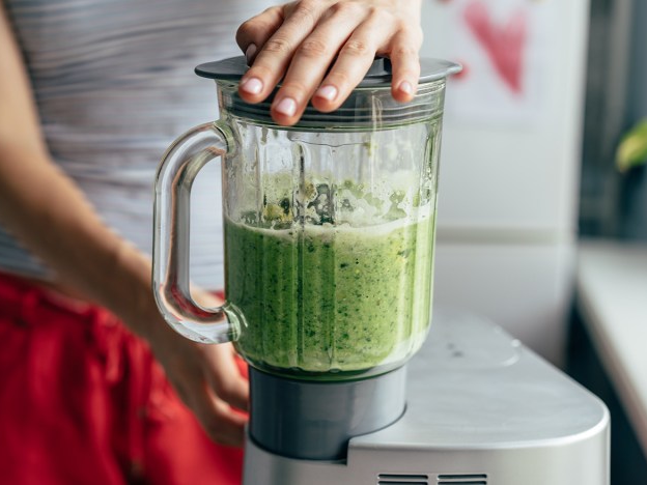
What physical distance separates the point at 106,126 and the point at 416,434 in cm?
50

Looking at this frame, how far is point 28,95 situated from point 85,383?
0.31 meters

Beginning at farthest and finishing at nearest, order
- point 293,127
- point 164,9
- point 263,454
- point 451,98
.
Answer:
point 451,98, point 164,9, point 263,454, point 293,127

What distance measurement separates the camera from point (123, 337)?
3.17 feet

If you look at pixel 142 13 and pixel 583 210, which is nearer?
pixel 142 13

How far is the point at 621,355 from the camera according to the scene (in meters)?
1.34

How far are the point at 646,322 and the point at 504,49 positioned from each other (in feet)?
1.95

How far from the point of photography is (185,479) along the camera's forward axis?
926 mm

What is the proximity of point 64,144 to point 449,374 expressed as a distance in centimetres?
50

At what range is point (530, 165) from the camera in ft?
6.06

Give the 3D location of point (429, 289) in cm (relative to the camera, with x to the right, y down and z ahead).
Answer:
(7, 3, 63)

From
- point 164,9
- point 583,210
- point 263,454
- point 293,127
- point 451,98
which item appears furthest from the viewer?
point 583,210

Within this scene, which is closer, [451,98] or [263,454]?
[263,454]

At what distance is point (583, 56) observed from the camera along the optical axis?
6.58 feet

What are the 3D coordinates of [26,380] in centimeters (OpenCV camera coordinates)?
(-31, 14, 95)

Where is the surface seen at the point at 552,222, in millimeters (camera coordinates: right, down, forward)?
(466, -41, 1883)

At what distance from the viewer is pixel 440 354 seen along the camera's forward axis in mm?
775

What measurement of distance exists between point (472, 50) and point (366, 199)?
1.30 m

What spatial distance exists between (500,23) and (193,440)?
113cm

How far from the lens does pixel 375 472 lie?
63 cm

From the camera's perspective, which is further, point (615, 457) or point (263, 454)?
point (615, 457)

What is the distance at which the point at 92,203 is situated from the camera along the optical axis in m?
0.97

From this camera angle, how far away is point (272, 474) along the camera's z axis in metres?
0.64
